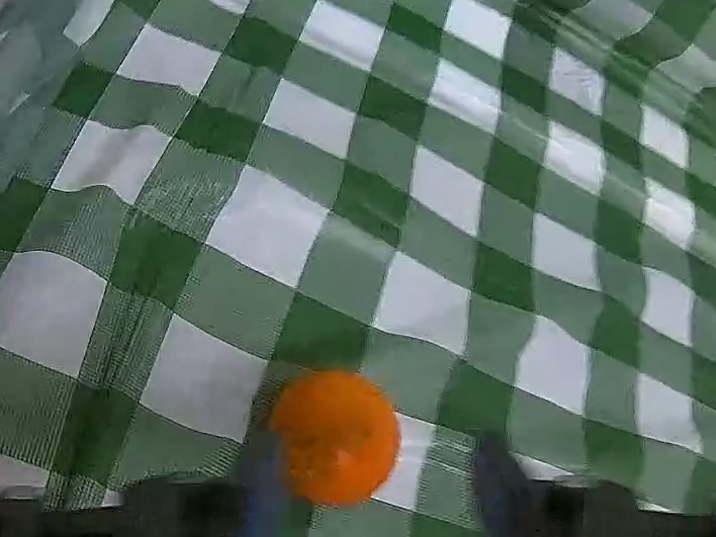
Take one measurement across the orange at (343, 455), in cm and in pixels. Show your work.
True span ≈ 3.9 cm
Endpoints: (316, 371), (359, 502)
Span in pixels = √((359 - 316)² + (502 - 371)²) = 138 px
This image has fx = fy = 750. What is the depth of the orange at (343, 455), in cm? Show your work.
Distance = focal length × true span / span in pixels = 750 × 3.9 / 138 = 21.2 cm
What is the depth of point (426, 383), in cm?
25.6
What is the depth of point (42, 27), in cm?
22.0
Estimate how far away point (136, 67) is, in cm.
26.3
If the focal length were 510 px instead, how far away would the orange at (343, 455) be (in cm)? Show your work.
Distance = focal length × true span / span in pixels = 510 × 3.9 / 138 = 14.4 cm
